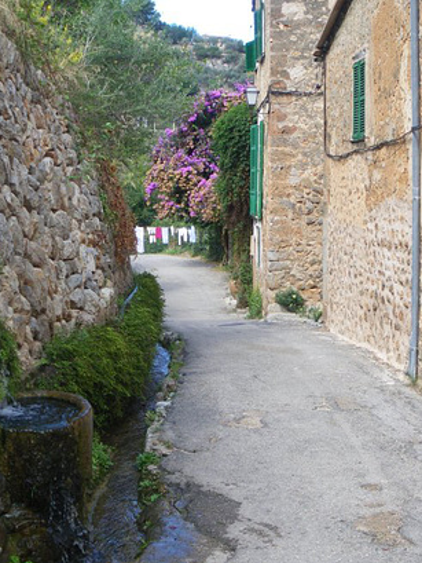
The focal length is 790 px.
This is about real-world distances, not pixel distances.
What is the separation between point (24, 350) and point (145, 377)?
7.78 feet

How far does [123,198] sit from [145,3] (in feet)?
14.4

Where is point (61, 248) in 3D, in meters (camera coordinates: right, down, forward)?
(-1.58, -0.35, 8.35)

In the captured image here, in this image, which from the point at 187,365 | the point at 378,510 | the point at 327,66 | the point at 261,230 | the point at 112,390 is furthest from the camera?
the point at 261,230

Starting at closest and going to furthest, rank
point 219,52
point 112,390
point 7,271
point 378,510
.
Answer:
point 378,510, point 7,271, point 112,390, point 219,52

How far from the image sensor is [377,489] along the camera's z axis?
5.81 meters

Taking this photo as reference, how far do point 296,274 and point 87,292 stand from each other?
7935mm

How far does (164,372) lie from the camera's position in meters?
11.0

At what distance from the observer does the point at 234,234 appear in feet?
70.0

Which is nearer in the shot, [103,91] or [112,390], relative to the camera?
[112,390]

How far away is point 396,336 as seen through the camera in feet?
32.0

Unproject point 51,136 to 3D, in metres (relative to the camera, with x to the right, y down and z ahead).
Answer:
(-1.71, -1.54, 8.46)

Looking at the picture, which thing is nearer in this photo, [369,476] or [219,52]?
[369,476]

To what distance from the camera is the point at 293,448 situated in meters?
6.73

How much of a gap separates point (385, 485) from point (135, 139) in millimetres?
7513

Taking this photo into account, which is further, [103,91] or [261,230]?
[261,230]

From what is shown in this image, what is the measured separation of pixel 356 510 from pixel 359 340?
6.62m

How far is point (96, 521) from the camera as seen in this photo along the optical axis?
6060mm

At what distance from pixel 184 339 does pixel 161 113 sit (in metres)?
3.49

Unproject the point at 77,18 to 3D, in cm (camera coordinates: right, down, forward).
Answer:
(-205, -403, 1215)

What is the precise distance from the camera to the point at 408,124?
359 inches

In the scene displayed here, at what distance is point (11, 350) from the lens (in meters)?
6.22

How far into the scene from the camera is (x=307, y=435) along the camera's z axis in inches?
278
